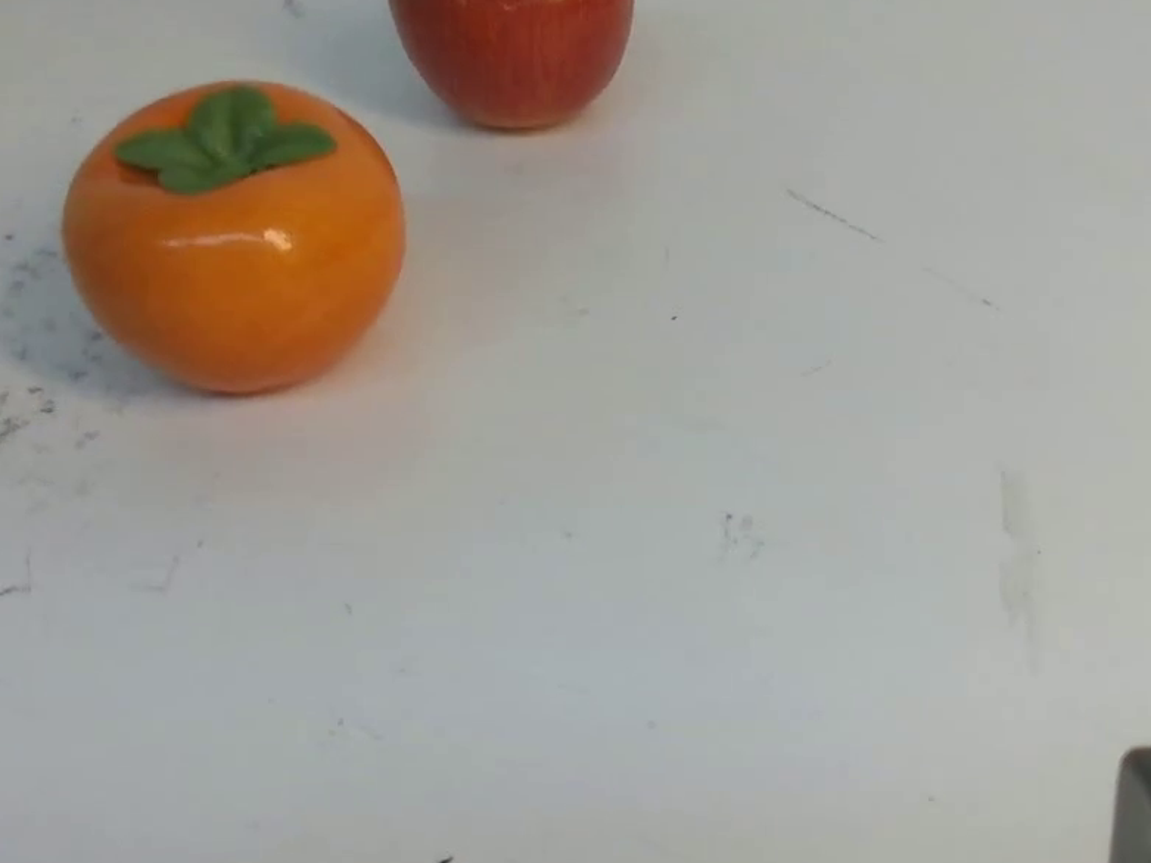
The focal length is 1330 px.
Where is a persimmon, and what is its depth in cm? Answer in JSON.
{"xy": [235, 243], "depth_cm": 31.8}
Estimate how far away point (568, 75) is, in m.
0.45
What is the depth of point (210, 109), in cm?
34.6
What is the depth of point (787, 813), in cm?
26.0
